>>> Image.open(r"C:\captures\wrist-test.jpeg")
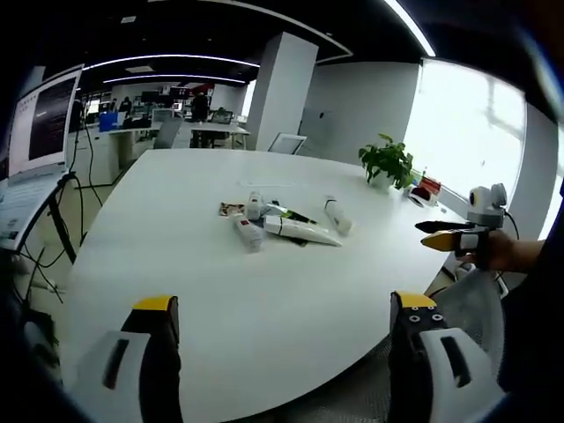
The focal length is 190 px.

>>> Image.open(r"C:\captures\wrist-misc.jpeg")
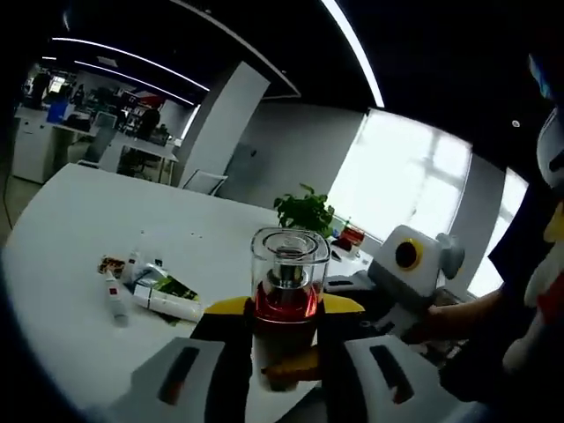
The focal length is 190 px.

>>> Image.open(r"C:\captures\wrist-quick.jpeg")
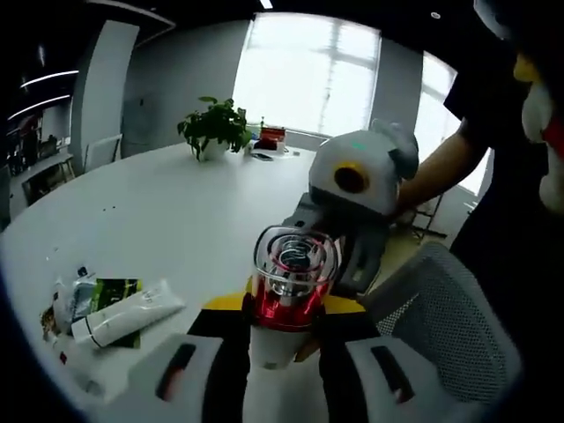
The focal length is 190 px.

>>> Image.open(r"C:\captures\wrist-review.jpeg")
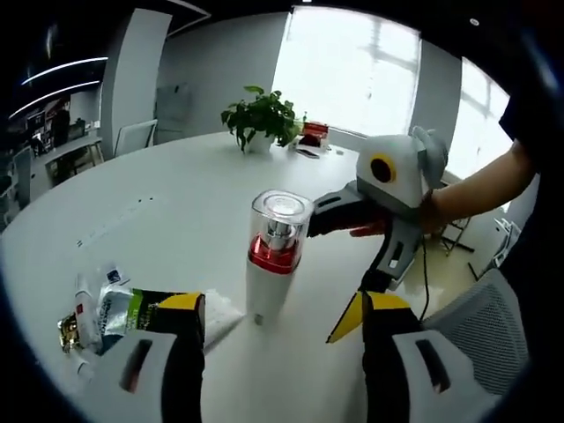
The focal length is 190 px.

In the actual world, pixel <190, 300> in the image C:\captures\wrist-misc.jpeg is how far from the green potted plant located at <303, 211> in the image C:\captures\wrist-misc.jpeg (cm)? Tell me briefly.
Just about 79.5 centimeters.
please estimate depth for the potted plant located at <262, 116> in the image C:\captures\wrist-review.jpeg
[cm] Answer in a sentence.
The camera is 74.2 centimeters from the potted plant located at <262, 116> in the image C:\captures\wrist-review.jpeg.
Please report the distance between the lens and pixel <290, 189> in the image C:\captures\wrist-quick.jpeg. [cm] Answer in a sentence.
The depth is 67.7 centimeters.
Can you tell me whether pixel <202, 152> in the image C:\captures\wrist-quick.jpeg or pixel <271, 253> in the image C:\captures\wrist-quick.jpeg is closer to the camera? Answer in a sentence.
Pixel <271, 253> in the image C:\captures\wrist-quick.jpeg is in front.
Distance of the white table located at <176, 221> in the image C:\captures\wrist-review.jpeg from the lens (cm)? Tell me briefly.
33.6 centimeters from the camera.
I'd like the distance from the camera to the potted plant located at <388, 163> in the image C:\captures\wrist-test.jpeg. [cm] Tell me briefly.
94.3 centimeters, roughly.
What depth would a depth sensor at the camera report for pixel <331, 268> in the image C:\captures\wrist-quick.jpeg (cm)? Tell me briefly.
About 8.4 centimeters.
